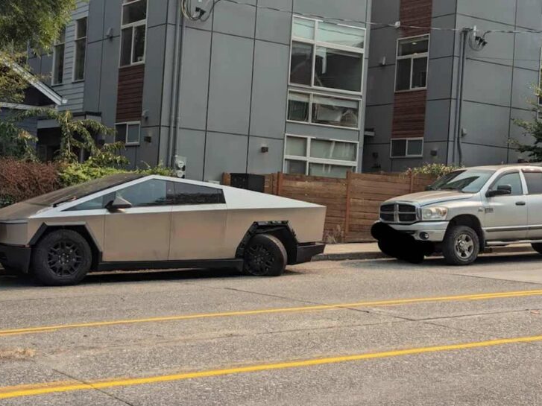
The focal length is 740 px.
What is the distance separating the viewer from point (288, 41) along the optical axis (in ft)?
65.0

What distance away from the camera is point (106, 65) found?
68.2 ft

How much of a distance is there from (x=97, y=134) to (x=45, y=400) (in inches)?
638

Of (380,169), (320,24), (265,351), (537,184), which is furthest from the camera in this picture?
(380,169)

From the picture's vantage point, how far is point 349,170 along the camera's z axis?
19.3 meters

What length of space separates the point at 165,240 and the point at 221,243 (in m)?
0.94

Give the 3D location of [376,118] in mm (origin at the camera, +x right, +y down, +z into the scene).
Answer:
(3601, -2866, 25002)

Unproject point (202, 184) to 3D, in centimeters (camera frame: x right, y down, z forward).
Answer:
(-107, -29, 1160)

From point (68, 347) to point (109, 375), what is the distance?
3.63 feet

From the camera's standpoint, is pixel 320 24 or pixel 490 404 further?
pixel 320 24

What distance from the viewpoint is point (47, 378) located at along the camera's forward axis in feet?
18.3

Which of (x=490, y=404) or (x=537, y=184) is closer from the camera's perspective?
(x=490, y=404)

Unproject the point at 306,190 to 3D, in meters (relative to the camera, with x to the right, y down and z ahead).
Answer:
(0.82, -0.29, 16.86)

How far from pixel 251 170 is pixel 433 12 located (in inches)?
333

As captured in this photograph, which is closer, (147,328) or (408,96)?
(147,328)

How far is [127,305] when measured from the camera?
29.5 ft

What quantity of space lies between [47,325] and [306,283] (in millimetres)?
4580

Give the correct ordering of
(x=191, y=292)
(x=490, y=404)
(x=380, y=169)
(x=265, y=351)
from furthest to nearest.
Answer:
(x=380, y=169)
(x=191, y=292)
(x=265, y=351)
(x=490, y=404)

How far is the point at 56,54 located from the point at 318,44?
8510 millimetres

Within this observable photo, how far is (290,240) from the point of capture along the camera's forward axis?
40.1 ft

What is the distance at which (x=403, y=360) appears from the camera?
632 centimetres

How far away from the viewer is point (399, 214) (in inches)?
559

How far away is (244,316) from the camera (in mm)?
8233
